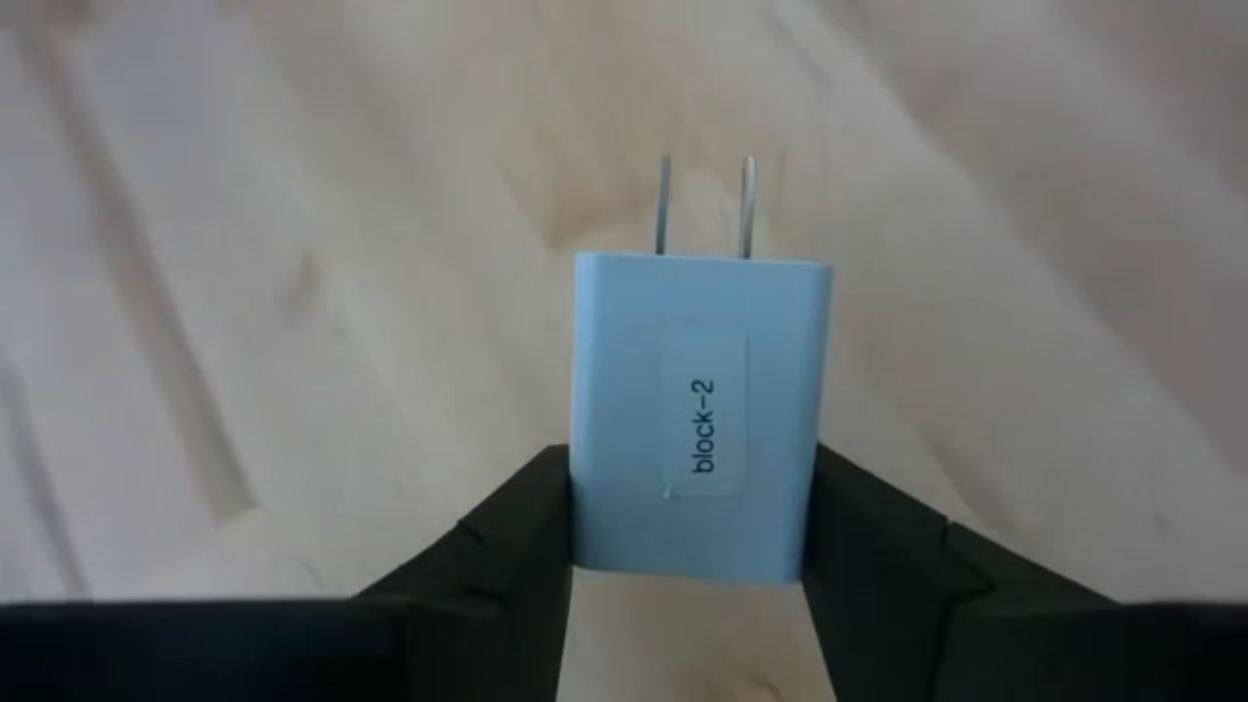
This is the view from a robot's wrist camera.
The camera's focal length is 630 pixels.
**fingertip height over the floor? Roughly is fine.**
22 mm

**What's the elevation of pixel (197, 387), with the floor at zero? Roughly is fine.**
0 mm

